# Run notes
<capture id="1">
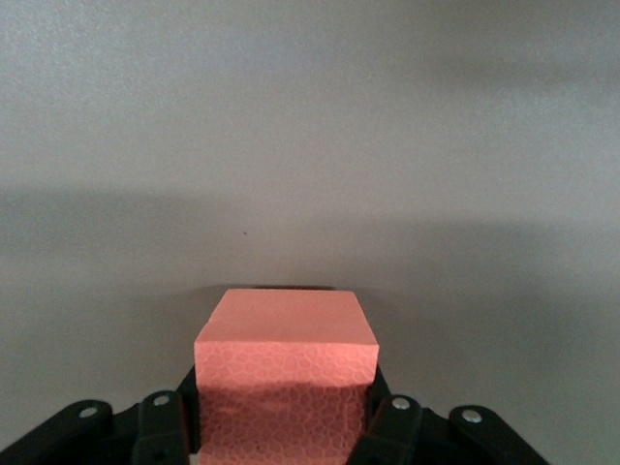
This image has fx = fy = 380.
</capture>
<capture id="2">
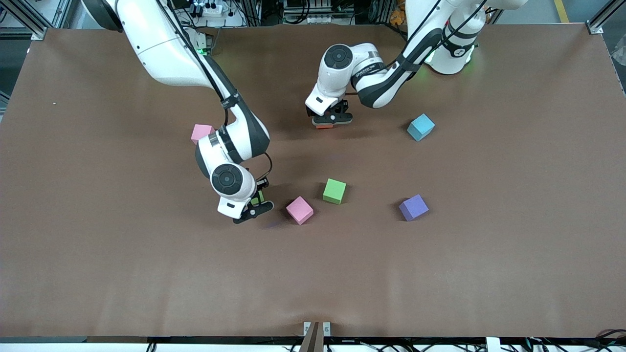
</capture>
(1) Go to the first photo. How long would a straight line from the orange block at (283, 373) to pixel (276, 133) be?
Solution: My estimate is 10.6cm.
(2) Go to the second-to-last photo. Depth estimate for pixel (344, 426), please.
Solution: About 12.7cm from the camera.
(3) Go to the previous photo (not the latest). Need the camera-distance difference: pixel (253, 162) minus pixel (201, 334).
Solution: I'd say 5.2cm.
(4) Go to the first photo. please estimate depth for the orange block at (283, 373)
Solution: It's 12.2cm away.
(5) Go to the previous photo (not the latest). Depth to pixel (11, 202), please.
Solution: That's 17.2cm.
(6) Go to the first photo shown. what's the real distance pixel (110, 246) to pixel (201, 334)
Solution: roughly 8.8cm
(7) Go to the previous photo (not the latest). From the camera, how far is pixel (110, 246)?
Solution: Its depth is about 18.0cm.
